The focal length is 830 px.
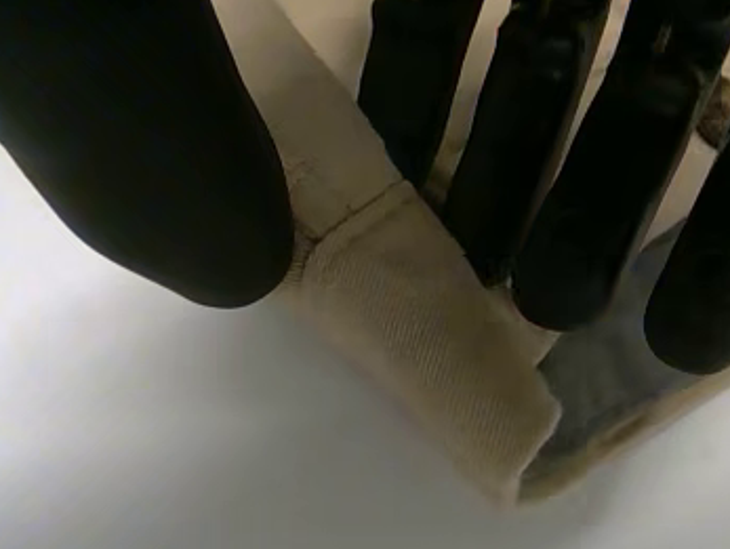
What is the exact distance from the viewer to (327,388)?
0.143 m

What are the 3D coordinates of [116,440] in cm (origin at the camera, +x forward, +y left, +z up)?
(13.1, 3.8, -2.6)

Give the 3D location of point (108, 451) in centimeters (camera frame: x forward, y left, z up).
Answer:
(13.0, 3.9, -2.7)

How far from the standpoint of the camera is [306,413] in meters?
0.140

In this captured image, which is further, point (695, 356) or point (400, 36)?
point (400, 36)

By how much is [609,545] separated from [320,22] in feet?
0.401

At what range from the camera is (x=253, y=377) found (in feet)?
0.463

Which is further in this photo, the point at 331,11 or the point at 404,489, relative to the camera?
the point at 331,11

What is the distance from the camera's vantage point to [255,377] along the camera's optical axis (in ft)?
0.463

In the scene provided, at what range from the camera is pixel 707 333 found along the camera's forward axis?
0.351ft

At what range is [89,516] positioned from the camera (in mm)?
124

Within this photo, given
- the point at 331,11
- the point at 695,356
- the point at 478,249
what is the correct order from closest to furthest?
1. the point at 695,356
2. the point at 478,249
3. the point at 331,11

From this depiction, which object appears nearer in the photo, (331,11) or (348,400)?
(348,400)

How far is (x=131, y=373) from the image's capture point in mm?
137

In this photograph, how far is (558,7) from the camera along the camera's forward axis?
13.0 cm

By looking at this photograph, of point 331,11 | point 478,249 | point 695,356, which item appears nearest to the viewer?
point 695,356

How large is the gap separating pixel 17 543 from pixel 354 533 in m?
0.049

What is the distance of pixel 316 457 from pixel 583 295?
0.051 m

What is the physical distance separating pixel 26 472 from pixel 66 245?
0.041 meters

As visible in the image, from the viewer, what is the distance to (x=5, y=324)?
0.138 m

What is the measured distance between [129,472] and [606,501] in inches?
3.19

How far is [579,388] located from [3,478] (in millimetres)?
97

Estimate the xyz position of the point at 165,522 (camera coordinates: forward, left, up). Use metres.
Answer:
(0.125, 0.030, -0.038)
